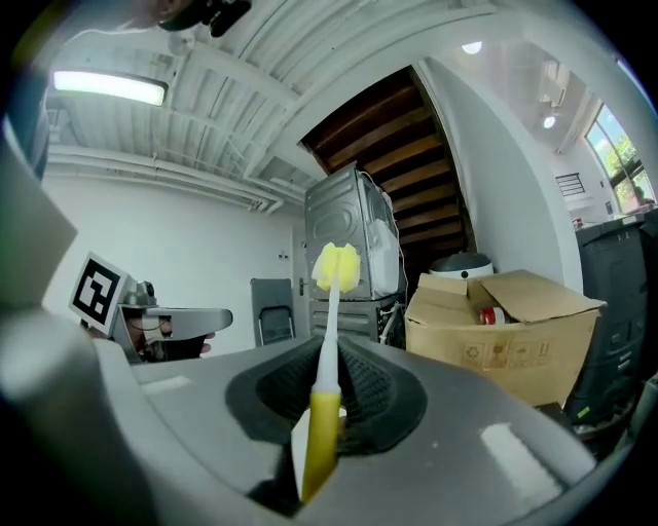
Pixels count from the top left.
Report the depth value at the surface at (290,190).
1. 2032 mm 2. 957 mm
1
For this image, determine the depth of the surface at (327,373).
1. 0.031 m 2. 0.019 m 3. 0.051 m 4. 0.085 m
4
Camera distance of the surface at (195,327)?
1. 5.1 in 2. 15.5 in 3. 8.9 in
1
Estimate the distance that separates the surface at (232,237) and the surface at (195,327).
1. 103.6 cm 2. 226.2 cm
2
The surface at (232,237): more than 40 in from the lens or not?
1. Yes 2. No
1
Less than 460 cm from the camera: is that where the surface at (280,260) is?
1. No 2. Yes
2
